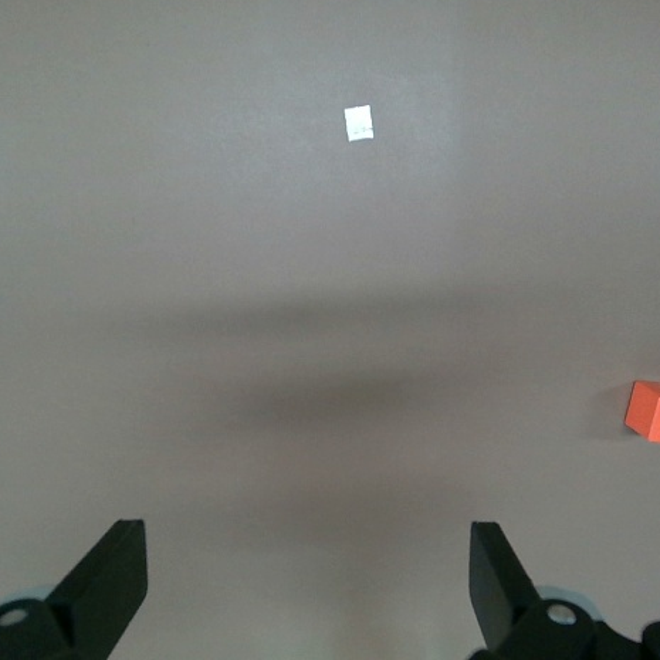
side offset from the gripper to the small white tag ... 2.2cm to the right
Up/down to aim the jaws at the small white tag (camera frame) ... Up
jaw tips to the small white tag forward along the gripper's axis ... 37.4cm
